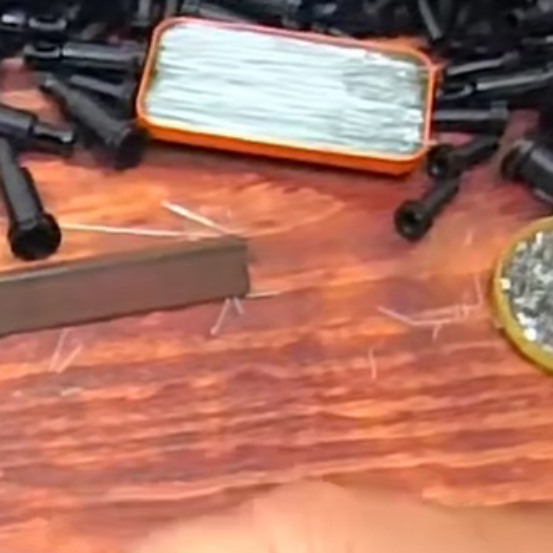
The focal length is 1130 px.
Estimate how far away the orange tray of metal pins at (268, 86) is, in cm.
58.0
